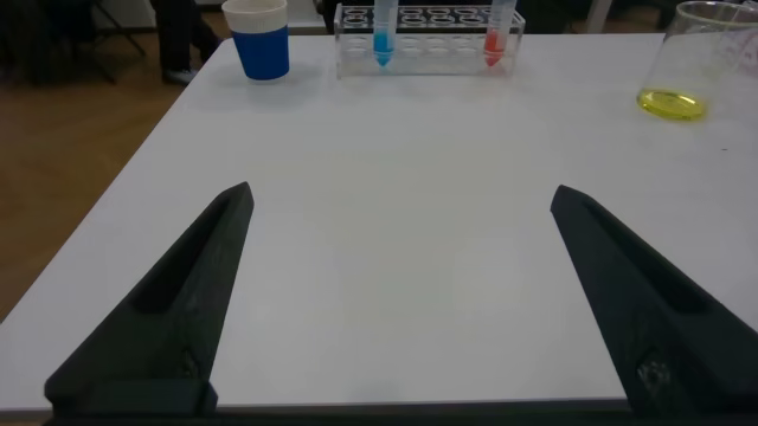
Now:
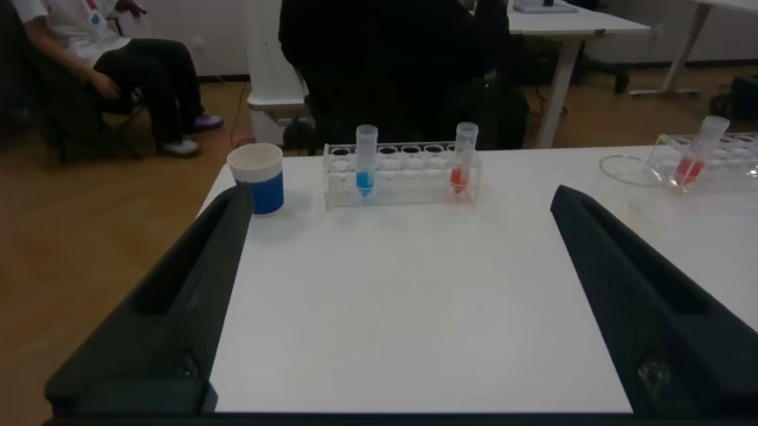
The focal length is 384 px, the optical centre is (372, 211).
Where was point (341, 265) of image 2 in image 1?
[354, 127]
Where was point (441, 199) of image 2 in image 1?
[471, 71]
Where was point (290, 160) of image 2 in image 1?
[299, 37]
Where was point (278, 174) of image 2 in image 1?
[282, 28]
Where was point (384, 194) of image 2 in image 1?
[405, 62]
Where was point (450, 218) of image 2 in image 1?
[482, 89]
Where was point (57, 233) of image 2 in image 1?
[65, 154]
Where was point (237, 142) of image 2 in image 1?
hidden
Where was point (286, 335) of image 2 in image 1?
[287, 187]
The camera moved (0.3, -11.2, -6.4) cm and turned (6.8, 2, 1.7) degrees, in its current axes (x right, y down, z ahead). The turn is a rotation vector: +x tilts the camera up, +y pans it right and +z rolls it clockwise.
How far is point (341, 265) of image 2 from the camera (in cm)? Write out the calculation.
In image 1: (354, 127)
Lens distortion: small
Corrected for the turn = (354, 127) rotated by (-6.8, -2, -1.7) degrees = (339, 174)
Disparity in y = 174 − 265 = -91 px
Pixels from centre = 174 − 211 = -37 px
Depth = (focal length × move down − pixels from centre × move ahead) ÷ disparity = (384 × (-11.2) − (-37) × (-6.4)) ÷ (-91) = (-4300.8 − 236.8) ÷ (-91) = -4537.6 ÷ (-91) = 49.9 cm
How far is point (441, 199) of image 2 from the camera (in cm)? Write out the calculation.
In image 1: (471, 71)
Lens distortion: small
Corrected for the turn = (471, 71) rotated by (-6.8, -2, -1.7) degrees = (450, 119)
Disparity in y = 119 − 199 = -80 px
Pixels from centre = 119 − 211 = -92 px
Depth = (focal length × move down − pixels from centre × move ahead) ÷ disparity = (384 × (-11.2) − (-92) × (-6.4)) ÷ (-80) = (-4300.8 − 588.8) ÷ (-80) = -4889.6 ÷ (-80) = 61.1 cm
